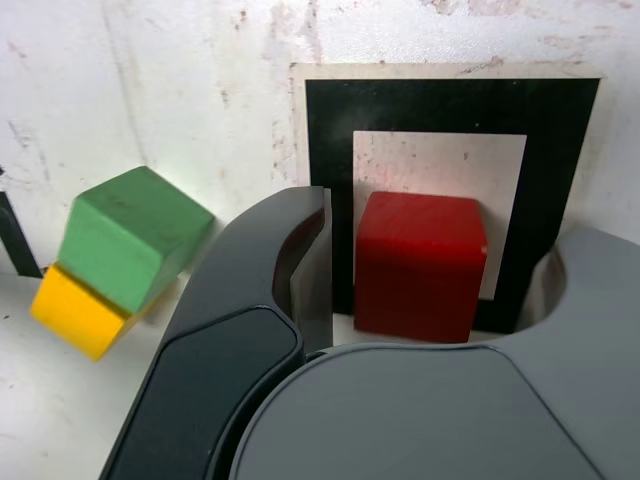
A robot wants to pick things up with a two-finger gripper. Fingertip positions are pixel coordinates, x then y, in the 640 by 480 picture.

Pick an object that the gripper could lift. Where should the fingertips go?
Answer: [[70, 202], [189, 317]]

